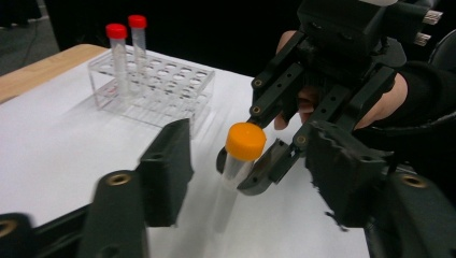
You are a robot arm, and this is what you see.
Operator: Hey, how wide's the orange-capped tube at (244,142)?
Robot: 1.7 cm
